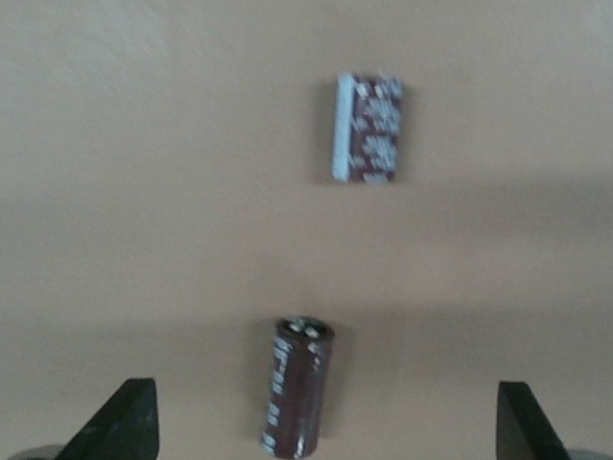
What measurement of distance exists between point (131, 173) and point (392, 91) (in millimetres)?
131

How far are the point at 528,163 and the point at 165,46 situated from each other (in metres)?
0.18

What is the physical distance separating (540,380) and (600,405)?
3.6 cm

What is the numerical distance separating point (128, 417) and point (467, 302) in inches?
7.59

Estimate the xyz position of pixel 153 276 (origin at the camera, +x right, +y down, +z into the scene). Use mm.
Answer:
(-74, 22, 294)

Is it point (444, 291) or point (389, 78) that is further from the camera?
point (444, 291)

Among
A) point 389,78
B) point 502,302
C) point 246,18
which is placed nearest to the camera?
point 389,78

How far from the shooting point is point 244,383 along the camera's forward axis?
30.4cm

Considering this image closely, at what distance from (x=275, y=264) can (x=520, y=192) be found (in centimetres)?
12.6

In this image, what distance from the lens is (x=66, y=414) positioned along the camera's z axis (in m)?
0.31

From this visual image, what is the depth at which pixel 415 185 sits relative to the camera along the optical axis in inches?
10.96

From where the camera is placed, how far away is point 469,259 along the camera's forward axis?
0.933 ft

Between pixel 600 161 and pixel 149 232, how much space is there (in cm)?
22.5

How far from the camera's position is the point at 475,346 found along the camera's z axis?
0.29m

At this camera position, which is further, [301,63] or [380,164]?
[301,63]

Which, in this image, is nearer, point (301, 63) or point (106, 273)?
point (301, 63)

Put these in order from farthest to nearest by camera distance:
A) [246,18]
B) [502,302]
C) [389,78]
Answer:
1. [502,302]
2. [246,18]
3. [389,78]

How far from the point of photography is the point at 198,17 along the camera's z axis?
0.27 m

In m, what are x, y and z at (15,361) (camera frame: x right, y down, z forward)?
(-0.145, 0.065, 0.307)

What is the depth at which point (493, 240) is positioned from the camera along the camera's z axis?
0.924 feet

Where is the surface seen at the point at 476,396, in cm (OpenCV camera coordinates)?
(8.9, 8.7, 29.9)

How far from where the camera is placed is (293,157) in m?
0.28

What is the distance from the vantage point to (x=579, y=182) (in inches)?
10.76
